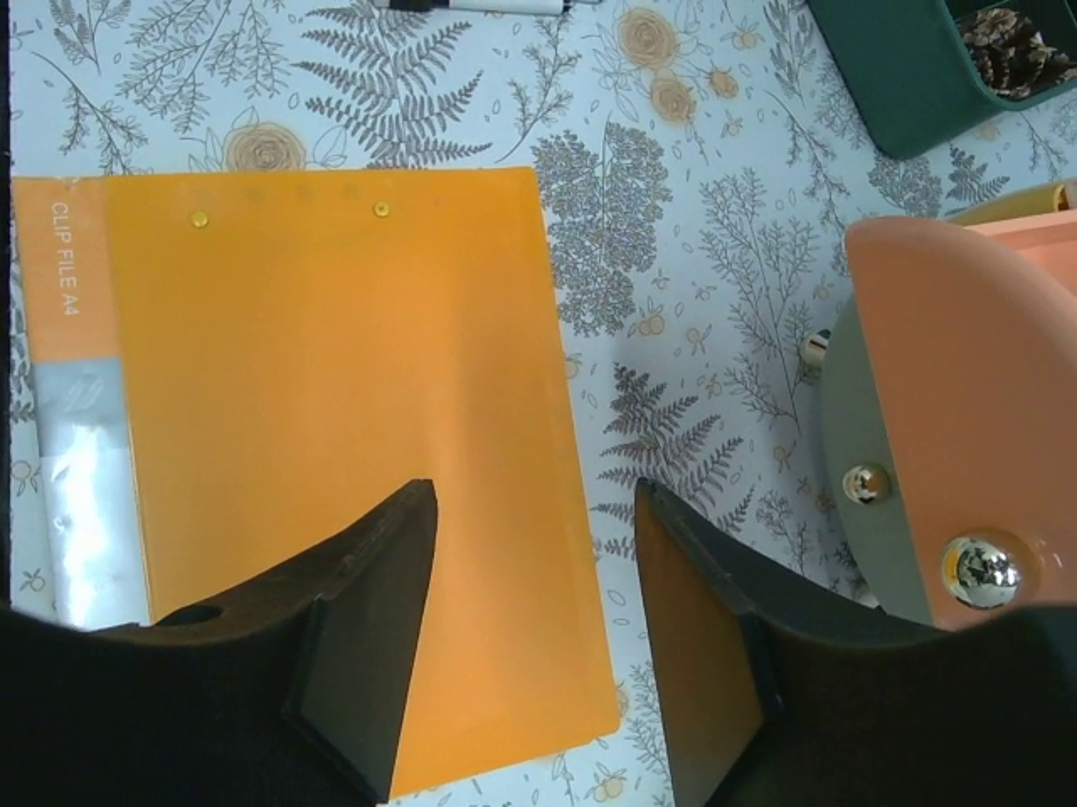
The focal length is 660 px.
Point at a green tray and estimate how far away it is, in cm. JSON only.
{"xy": [917, 91], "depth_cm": 38.7}
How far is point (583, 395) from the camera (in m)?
0.368
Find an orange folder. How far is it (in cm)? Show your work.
Position in the image: (334, 337)
Opposite edges: (139, 498), (573, 431)
Span in the image = √((573 − 139)² + (498 − 431)²) = 439 px
Physical span ≈ 21.3 cm
Distance from the camera = focal length × physical span ÷ span in the image = 660 × 21.3 ÷ 439 = 32.0 cm
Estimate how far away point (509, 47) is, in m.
0.378
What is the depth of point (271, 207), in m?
0.325
